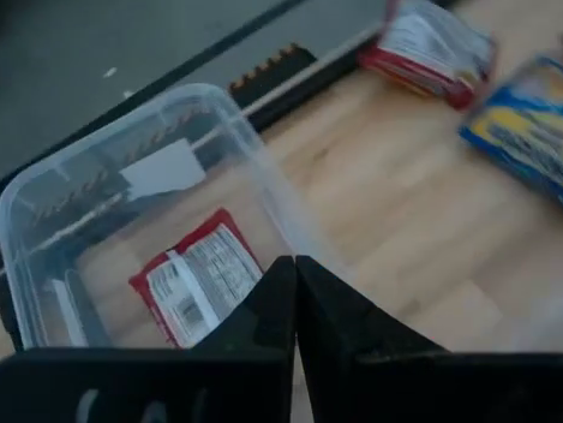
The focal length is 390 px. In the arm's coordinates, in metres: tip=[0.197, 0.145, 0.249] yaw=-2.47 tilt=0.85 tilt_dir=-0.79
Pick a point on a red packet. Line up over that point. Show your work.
Red packet: at (196, 280)
Going straight down, the gripper lands at: (316, 375)
Offset right in the picture ≈ -0.104 m
Offset up in the picture ≈ 0.078 m
Picture right, in the arm's axes = (cos(yaw), sin(yaw)) = (cos(-2.47), sin(-2.47)) = (-0.783, -0.622)
Picture up, in the arm's axes = (-sin(yaw), cos(yaw)) = (0.622, -0.783)
Move = offset right × picture right + offset up × picture up = -0.104 × (-0.783, -0.622) + 0.078 × (0.622, -0.783) = (0.130, 0.004) m
Goal = tip + move = (0.197, 0.145) + (0.130, 0.004) = (0.327, 0.149) m
Distance to move = √(0.130² + 0.004²) = 0.130 m
Lined up before moving (within 0.02 m)? 0.130 ≥ 0.02, so no
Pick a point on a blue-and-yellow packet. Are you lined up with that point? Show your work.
Blue-and-yellow packet: at (556, 130)
Going straight down, the gripper lands at: (316, 375)
Offset right in the picture ≈ 0.235 m
Offset up in the picture ≈ 0.198 m
Picture right, in the arm's axes = (cos(yaw), sin(yaw)) = (cos(-2.47), sin(-2.47)) = (-0.783, -0.622)
Picture up, in the arm's axes = (-sin(yaw), cos(yaw)) = (0.622, -0.783)
Move = offset right × picture right + offset up × picture up = 0.235 × (-0.783, -0.622) + 0.198 × (0.622, -0.783) = (-0.061, -0.301) m
Goal = tip + move = (0.197, 0.145) + (-0.061, -0.301) = (0.136, -0.156) m
Distance to move = √((-0.061)² + (-0.301)²) = 0.307 m
Lined up (within 0.02 m)? 0.307 ≥ 0.02, so no
